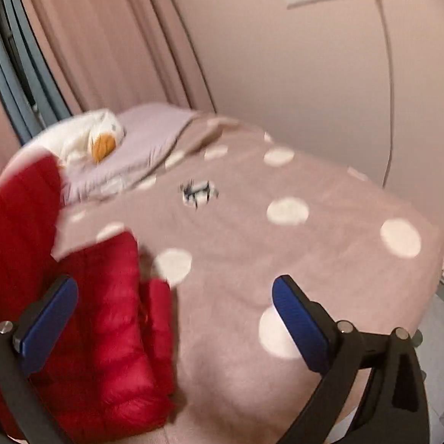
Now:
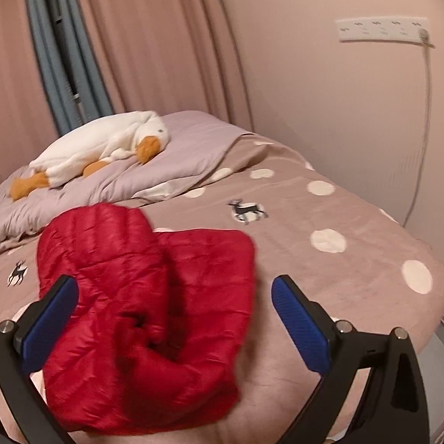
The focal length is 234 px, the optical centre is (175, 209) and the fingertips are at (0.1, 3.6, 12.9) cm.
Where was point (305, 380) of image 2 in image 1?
[288, 376]
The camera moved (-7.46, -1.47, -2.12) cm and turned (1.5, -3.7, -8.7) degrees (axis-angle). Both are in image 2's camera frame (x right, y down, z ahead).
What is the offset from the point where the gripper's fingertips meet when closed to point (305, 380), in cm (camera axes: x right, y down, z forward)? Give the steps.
Same point in image 1: (288, 376)
Lens distortion: too large to triangulate
Estimated depth ≈ 17.7 cm
Right of the camera ≈ 14.6 cm
Down from the camera ≈ 19.3 cm
From the fingertips = (right, down, depth) − fingertips = (14.6, 19.3, 17.7) − (0.1, 3.6, 12.9) = (14.5, 15.7, 4.8) cm
Is that point where the fingertips would close? no
